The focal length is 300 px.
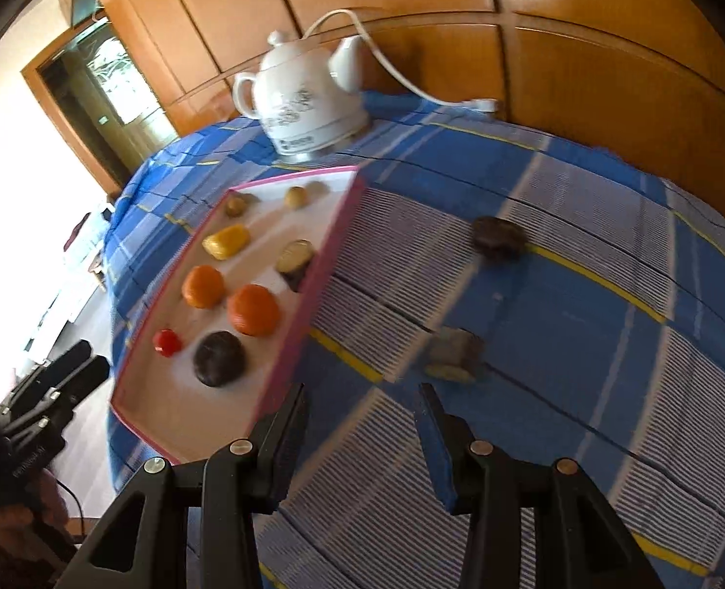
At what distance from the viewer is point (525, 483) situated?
62 millimetres

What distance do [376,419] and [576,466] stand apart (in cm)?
13.2

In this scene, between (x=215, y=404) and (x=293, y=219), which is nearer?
(x=215, y=404)

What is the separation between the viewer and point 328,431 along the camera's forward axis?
0.178 metres

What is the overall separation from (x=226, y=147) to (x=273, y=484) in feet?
2.380

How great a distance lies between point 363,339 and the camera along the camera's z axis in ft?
0.693

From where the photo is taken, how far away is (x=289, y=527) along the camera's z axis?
14.3 cm

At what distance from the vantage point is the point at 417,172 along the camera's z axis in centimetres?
30.3

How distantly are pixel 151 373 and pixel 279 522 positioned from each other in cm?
20.6

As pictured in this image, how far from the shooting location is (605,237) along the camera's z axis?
0.657 feet

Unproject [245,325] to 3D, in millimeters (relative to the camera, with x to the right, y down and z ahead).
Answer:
(-88, 23, 212)

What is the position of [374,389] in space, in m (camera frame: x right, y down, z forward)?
(0.008, 0.062, 0.188)

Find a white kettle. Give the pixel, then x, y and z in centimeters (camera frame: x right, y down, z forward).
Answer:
[304,106], at (-7.4, -24.3, 32.7)

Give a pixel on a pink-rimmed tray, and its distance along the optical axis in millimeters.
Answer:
(318, 282), 227 millimeters

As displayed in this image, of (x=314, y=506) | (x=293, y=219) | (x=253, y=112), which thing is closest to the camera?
(x=314, y=506)

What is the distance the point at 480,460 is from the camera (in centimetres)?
6.9

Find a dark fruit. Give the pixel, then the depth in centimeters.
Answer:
[499, 237], 19.9 centimeters

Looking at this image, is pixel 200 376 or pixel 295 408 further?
pixel 200 376

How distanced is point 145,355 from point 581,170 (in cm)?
51.7

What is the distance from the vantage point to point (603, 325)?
165 mm
